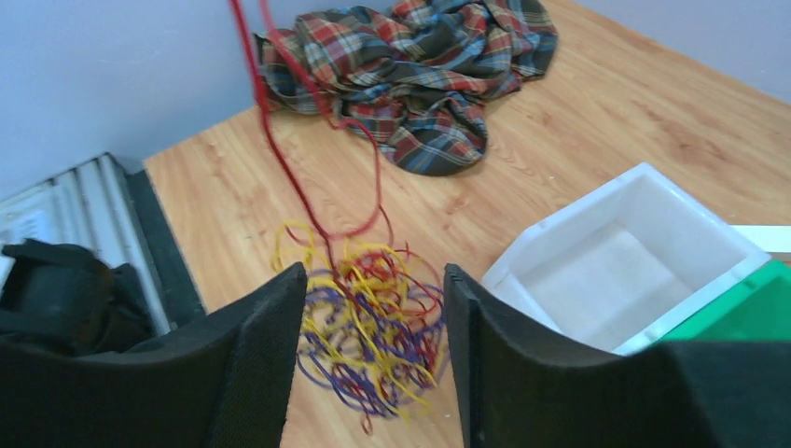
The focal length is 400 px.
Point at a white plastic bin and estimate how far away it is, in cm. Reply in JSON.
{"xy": [614, 270], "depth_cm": 39.2}
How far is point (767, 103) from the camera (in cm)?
49.7
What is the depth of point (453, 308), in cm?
12.4
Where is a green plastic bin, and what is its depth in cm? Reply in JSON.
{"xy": [748, 315], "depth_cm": 33.2}
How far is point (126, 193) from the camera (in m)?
0.530
